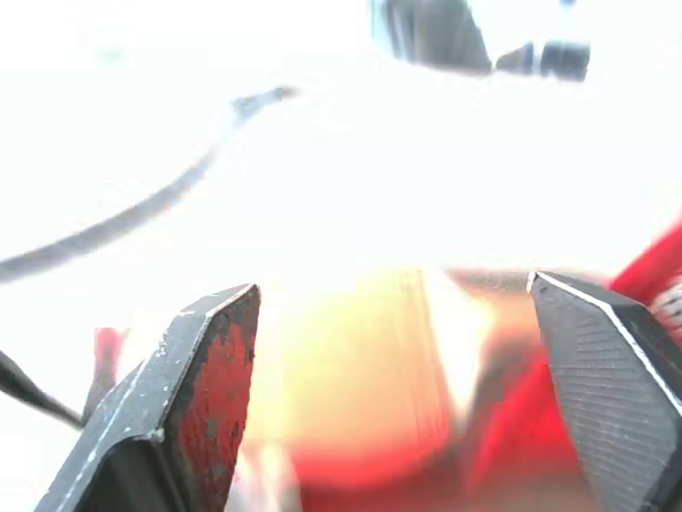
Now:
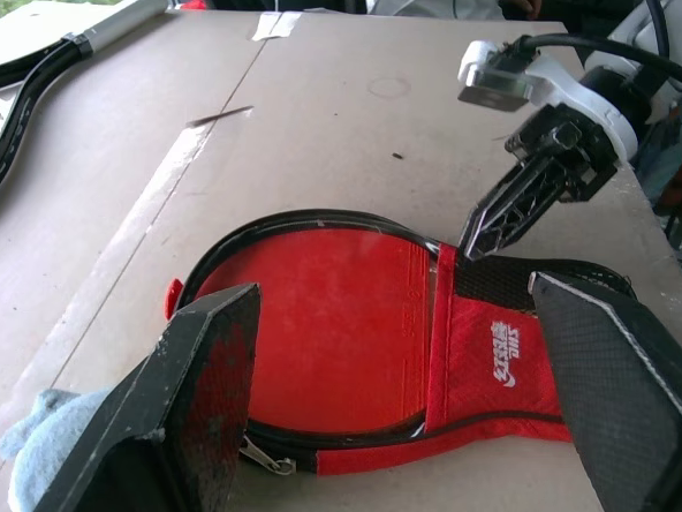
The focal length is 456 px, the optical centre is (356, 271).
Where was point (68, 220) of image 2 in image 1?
[235, 244]
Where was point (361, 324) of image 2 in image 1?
hidden
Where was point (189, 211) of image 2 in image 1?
[368, 258]
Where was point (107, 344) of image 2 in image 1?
hidden
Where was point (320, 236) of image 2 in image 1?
hidden
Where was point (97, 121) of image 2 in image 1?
[288, 156]
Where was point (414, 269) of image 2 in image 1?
out of view
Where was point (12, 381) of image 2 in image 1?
hidden
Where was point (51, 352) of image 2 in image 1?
hidden
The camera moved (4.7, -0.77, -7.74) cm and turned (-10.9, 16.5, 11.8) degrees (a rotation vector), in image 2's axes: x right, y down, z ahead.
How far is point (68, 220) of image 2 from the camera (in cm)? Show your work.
In image 1: (235, 244)
Lens distortion: small
Without the rotation = (235, 244) rotated by (10.9, -16.5, -11.8) degrees = (59, 190)
Parallax in y = 190 - 220 = -30 px
Pixels from centre = 190 - 271 = -81 px
Depth = (focal length * move down - pixels from centre * move ahead) / parallax = (456 * (-0.77) - (-81) * (-7.74)) / (-30) = (-351.12 - 626.94) / (-30) = -978.06 / (-30) = 32.6 cm
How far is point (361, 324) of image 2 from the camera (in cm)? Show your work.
In image 1: hidden, so can't triangulate
Estimated depth ~ 26.1 cm
